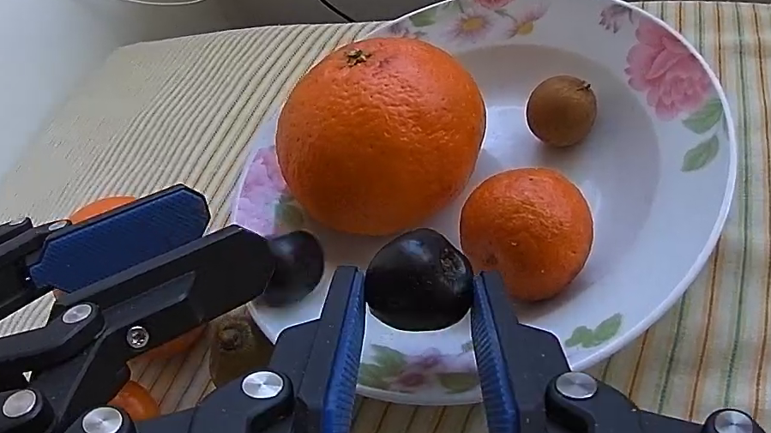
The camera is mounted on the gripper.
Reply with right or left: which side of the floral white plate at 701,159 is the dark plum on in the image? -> left
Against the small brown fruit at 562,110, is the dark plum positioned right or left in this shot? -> left
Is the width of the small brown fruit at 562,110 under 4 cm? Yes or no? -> Yes
